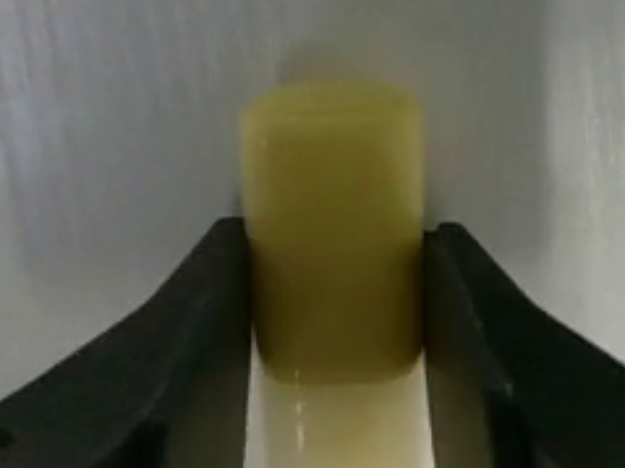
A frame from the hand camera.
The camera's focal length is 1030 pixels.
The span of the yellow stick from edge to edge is 0.022 metres.
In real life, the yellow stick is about 0.040 metres long.
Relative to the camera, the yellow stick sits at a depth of 0.130 metres.
